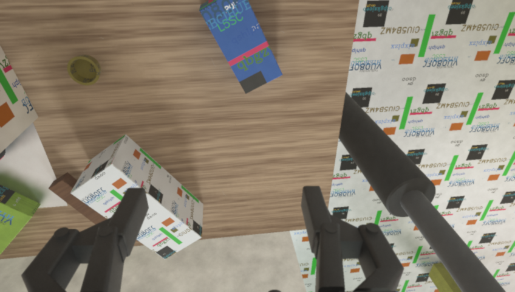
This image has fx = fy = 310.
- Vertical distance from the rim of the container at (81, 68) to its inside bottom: 11 mm
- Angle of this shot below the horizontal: 58°
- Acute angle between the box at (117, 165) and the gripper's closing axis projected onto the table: 55°
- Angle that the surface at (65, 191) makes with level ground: 0°
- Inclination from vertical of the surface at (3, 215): 90°
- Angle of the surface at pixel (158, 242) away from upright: 90°
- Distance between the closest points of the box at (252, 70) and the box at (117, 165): 176 mm
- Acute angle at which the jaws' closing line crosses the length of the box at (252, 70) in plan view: 63°
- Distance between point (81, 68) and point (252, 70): 211 mm
